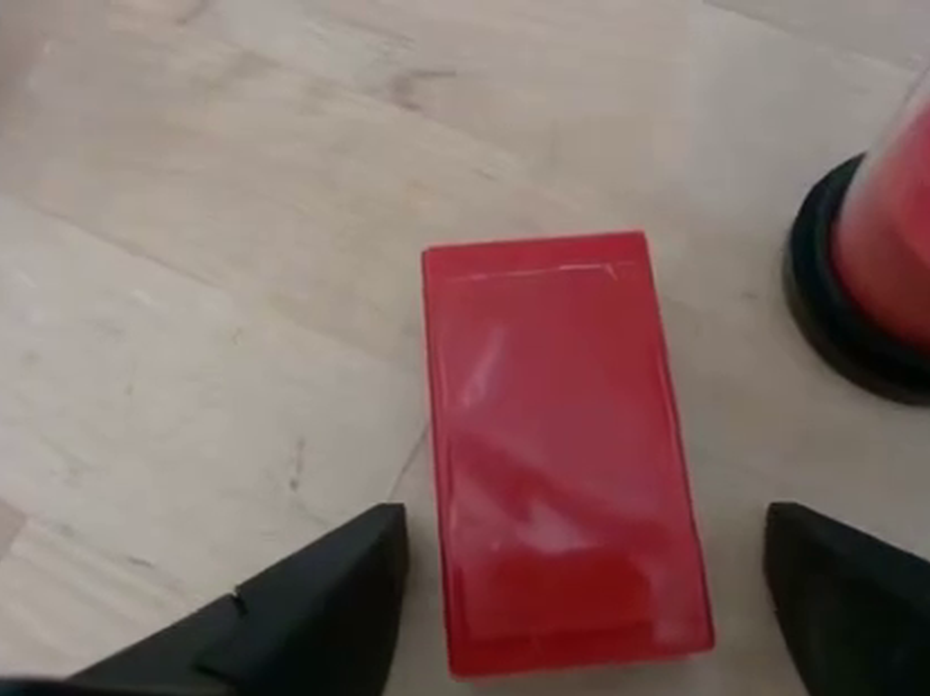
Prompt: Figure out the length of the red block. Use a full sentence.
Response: Measured along its longest side, the red block is about 2.3 inches.

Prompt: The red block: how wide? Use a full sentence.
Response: The width of the red block is 1.3 inches.

